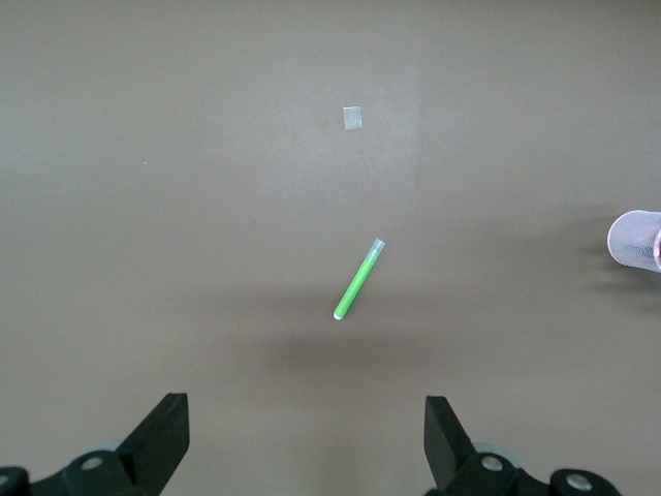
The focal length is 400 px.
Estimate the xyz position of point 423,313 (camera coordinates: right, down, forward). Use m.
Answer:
(0.134, 0.091, 0.595)

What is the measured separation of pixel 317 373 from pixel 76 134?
0.494 m

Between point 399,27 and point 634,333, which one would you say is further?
point 634,333

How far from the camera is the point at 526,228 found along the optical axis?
1.886 ft

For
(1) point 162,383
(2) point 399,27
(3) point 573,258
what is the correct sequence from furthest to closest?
(1) point 162,383 > (3) point 573,258 > (2) point 399,27

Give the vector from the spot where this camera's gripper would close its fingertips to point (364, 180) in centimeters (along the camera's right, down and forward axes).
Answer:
(5.3, -16.5, 40.5)

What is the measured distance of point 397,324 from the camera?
59.8 centimetres

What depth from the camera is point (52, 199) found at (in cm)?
58.1

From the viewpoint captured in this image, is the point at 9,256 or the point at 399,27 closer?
the point at 399,27

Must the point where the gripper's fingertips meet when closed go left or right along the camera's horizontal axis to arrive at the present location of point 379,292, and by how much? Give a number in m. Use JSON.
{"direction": "right", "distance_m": 0.078}

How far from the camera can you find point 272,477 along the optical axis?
2.088ft

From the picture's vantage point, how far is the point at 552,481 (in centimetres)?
10.0

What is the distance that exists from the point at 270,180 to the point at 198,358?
0.291 m

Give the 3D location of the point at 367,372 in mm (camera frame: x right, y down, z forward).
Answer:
(51, 183, 609)

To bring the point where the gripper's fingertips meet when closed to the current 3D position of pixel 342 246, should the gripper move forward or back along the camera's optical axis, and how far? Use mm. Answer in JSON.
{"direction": "forward", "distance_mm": 418}

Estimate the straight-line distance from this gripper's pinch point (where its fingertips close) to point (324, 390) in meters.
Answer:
0.474

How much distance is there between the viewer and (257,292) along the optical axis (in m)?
0.595

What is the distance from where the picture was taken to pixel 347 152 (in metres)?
0.564

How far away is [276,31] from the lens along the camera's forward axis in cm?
54.3

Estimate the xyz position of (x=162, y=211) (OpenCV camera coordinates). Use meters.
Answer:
(-0.249, -0.060, 0.580)

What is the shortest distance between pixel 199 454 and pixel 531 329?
0.550 m

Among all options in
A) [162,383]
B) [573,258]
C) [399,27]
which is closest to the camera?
[399,27]

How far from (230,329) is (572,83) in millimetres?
599

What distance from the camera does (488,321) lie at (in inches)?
23.41

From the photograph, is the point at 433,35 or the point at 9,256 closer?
the point at 433,35

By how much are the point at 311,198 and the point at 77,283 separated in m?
0.375

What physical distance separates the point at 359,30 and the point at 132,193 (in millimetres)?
394
